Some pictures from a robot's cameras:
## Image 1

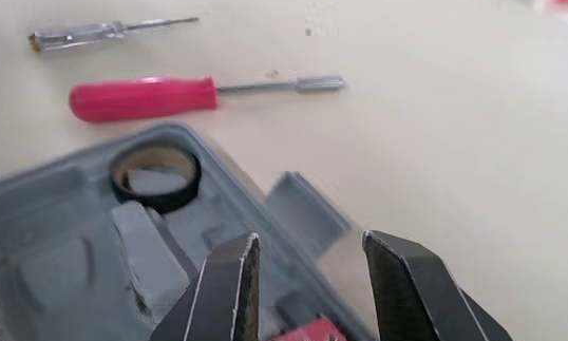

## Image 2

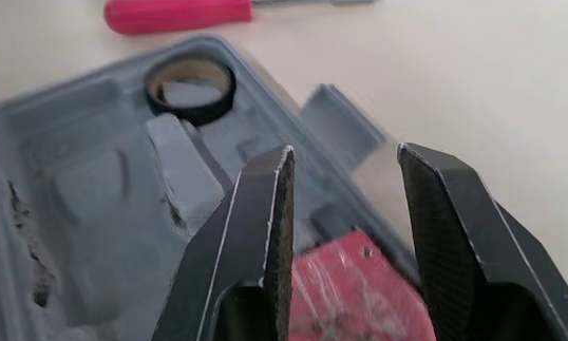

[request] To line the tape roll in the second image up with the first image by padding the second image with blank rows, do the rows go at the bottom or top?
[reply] Top
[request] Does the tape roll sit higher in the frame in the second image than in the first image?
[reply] Yes
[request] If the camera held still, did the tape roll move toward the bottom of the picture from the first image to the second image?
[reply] No
